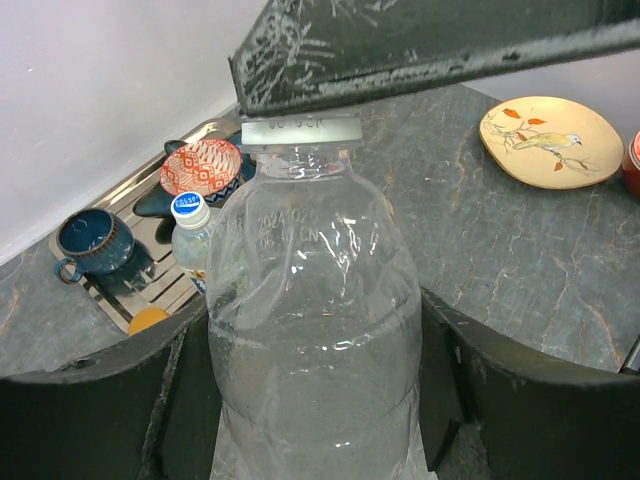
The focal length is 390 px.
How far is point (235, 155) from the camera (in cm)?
57.3
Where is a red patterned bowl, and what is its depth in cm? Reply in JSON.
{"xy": [205, 167], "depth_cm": 60.7}
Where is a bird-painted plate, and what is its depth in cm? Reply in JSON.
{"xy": [550, 142], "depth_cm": 60.7}
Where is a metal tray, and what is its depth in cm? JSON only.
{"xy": [152, 279], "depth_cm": 53.7}
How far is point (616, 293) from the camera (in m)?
0.47
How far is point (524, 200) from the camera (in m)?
0.56
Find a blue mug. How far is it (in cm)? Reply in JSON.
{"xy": [96, 242], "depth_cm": 55.0}
